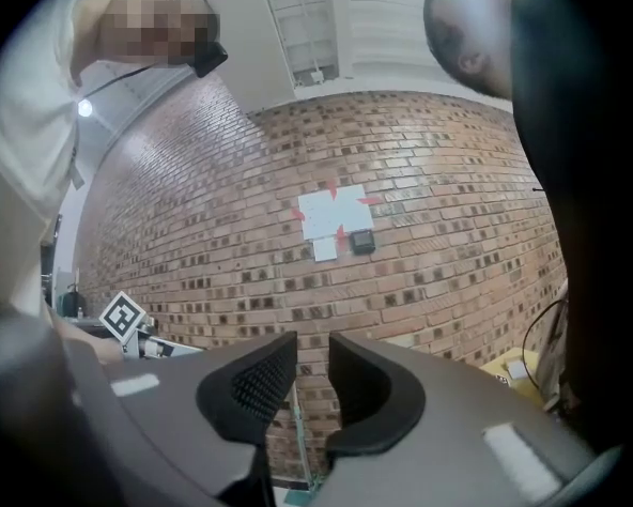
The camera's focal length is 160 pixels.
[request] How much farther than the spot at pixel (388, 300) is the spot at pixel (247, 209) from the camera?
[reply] 15.6 cm
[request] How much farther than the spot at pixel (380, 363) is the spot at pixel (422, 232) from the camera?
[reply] 55.6 cm
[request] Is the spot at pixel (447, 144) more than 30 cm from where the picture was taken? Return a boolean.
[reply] true
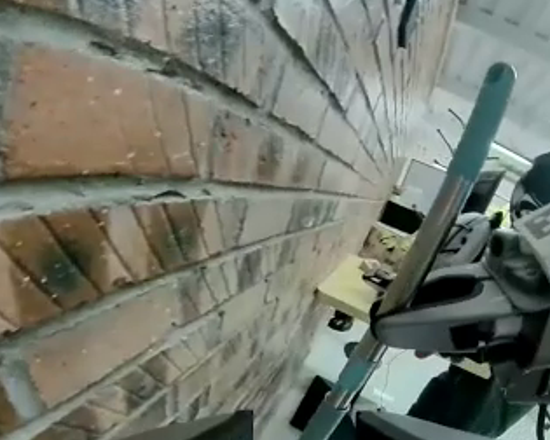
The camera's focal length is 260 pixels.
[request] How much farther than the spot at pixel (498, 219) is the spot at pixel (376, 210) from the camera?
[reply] 88.9 cm
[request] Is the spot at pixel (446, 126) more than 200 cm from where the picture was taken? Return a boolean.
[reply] true
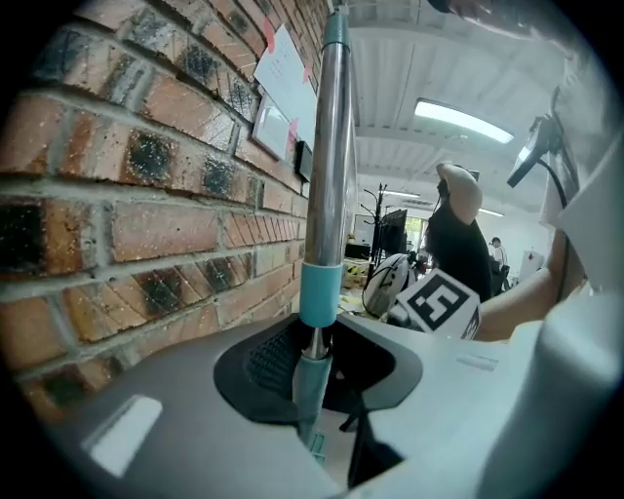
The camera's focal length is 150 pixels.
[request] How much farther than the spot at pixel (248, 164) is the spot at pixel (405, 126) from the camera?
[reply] 140.9 cm
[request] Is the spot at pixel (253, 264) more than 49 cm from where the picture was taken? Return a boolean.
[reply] false
